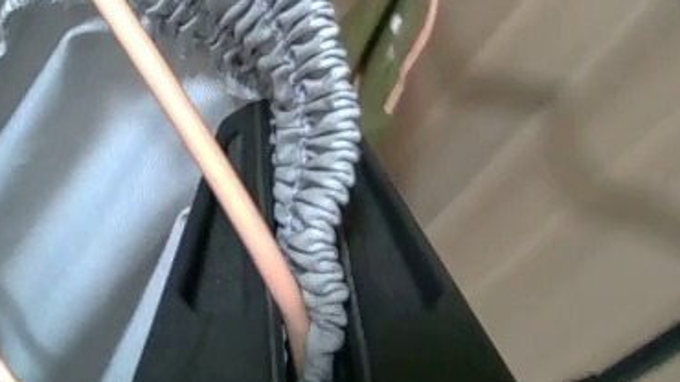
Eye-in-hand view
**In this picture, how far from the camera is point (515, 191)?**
77.6 cm.

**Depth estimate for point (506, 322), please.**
86.6 cm.

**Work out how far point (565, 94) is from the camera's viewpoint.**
70.0 cm.

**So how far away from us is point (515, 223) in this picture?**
79.6 cm.

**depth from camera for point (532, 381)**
90.4 cm.

